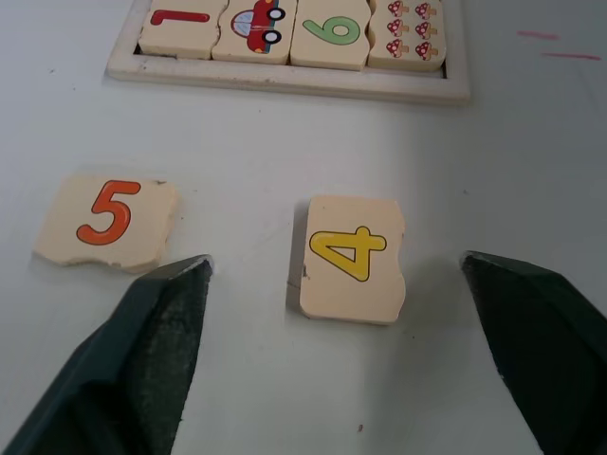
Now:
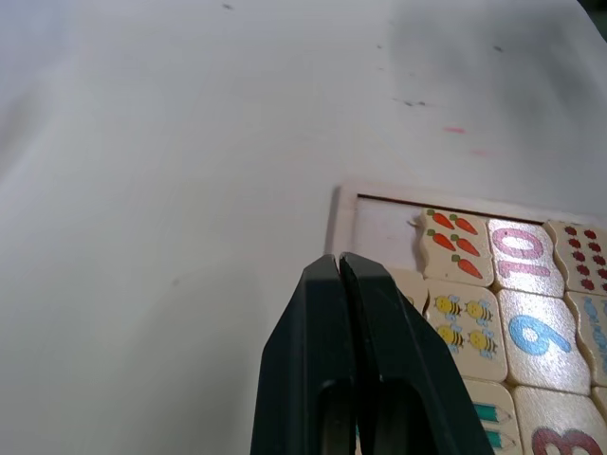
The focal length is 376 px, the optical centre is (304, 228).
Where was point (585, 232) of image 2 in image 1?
out of view
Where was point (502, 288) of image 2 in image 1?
out of view
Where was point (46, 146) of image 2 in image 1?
out of view
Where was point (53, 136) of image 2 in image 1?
out of view
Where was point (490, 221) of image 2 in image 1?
out of view
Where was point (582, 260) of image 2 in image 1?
out of view
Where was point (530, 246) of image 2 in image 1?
out of view
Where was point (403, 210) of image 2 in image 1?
out of view
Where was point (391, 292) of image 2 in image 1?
on the gripper
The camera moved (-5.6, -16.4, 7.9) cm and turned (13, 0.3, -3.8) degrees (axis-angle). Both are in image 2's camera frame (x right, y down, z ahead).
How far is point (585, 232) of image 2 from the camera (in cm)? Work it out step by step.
Same point in image 1: out of view, so can't triangulate
Estimated depth ≈ 16.5 cm
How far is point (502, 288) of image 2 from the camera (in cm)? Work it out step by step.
Same point in image 1: out of view, so can't triangulate
Estimated depth ≈ 14.6 cm
